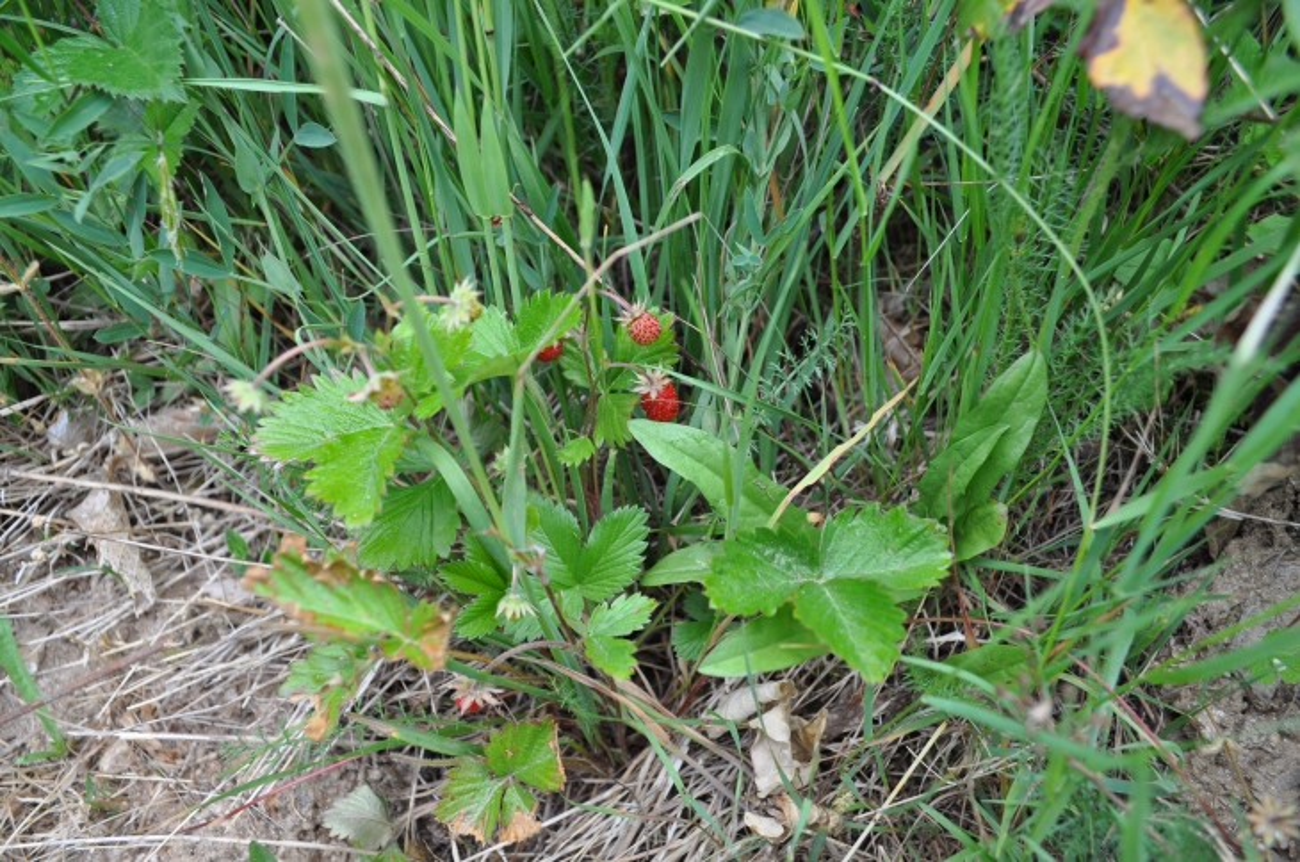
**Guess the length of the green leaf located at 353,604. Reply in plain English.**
The actual length of the green leaf located at 353,604 is close to 5.6 cm.

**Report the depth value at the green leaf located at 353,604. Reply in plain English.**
The distance from the camera to the green leaf located at 353,604 comes out to 32.4 cm.

